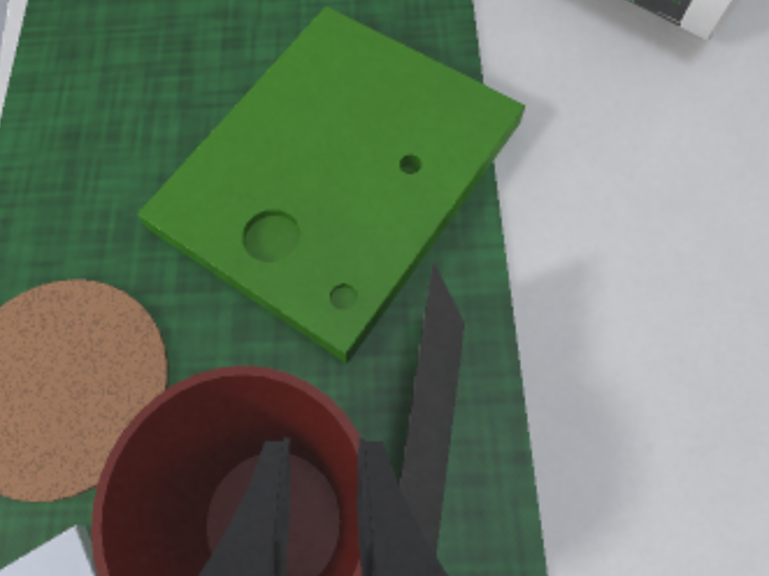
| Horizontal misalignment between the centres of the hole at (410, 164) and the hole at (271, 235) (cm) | 7.3 |
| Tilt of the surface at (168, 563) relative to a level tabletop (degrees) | 81 |
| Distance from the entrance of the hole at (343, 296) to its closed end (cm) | 0.4 |
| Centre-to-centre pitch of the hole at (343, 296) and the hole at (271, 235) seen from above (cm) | 4.4 |
